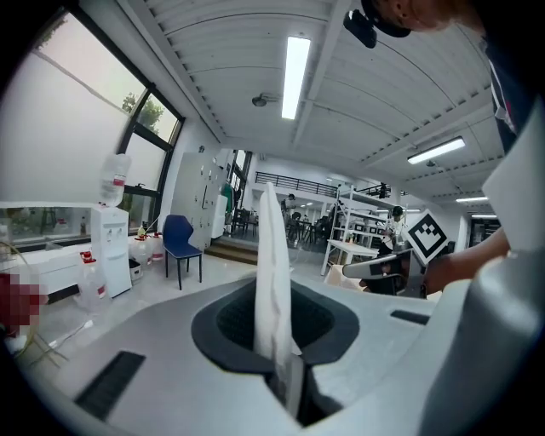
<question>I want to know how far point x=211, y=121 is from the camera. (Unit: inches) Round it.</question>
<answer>Roughly 84 in</answer>
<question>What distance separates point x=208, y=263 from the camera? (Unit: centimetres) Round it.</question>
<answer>Roughly 207 cm</answer>
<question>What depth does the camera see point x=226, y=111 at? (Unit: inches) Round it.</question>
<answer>Roughly 78 in</answer>
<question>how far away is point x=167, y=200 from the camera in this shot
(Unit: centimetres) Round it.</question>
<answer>Roughly 179 cm</answer>
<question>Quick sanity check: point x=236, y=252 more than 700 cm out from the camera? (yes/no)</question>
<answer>No</answer>
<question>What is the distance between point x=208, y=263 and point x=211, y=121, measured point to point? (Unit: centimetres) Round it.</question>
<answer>Roughly 278 cm</answer>
